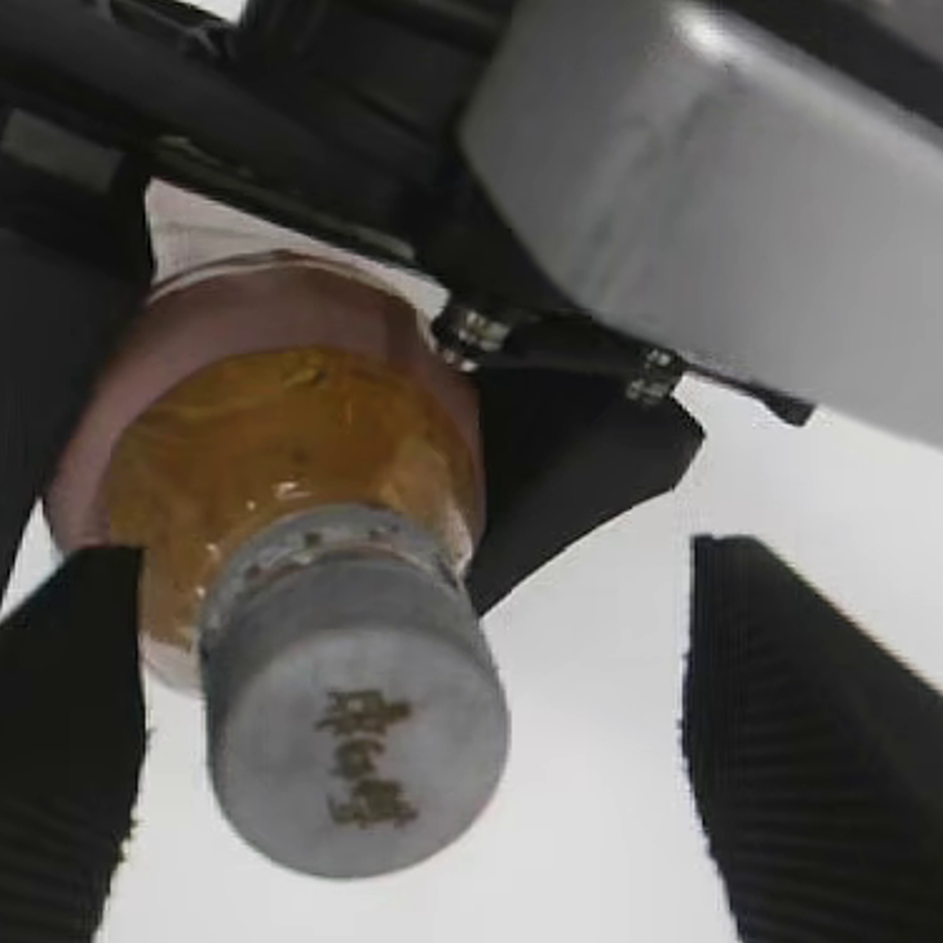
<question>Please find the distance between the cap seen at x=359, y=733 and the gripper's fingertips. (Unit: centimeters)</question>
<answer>1.1 cm</answer>
